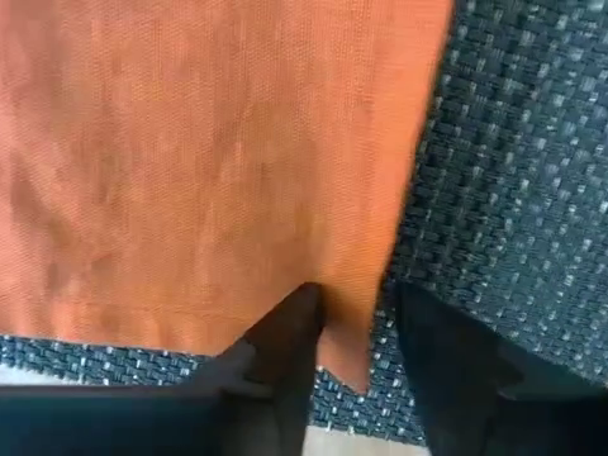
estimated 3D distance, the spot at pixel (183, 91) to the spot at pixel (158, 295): 5.3 cm
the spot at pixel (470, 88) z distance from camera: 9.6 cm
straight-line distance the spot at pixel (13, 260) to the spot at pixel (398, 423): 11.6 cm
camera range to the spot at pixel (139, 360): 11.7 cm
